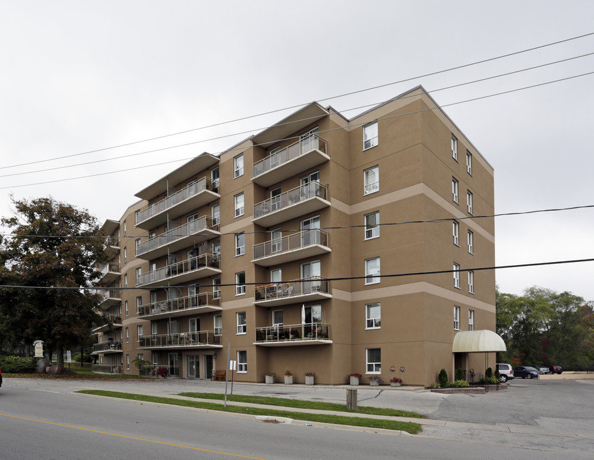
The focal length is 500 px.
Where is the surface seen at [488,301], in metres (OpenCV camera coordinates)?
(14.16, 5.30, 37.16)

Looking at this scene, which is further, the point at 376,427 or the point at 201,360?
the point at 201,360

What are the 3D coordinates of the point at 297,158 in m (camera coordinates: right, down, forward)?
(0.06, -4.30, 30.39)

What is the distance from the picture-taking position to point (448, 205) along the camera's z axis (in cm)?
3128

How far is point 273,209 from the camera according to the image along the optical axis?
3291cm

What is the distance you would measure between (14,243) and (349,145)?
24695mm

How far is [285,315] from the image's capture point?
32.3 metres

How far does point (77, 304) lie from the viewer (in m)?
36.1

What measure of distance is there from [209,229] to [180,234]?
12.7 ft

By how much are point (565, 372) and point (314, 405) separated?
53.7 metres

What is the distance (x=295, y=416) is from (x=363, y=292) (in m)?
15.1

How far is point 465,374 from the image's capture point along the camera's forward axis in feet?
105

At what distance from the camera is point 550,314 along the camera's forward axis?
63.8 m

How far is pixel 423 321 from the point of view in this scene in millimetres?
26922

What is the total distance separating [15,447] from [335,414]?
9361 millimetres

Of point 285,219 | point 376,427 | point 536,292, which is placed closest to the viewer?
point 376,427

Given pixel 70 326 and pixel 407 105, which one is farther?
pixel 70 326

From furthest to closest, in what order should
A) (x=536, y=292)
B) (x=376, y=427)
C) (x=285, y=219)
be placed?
(x=536, y=292) → (x=285, y=219) → (x=376, y=427)

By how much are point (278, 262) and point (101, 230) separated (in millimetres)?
15527

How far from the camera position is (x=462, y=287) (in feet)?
108

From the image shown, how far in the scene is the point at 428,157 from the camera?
1140 inches

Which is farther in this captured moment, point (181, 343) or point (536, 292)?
point (536, 292)

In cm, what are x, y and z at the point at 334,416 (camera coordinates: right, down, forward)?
(117, 582, 1575)
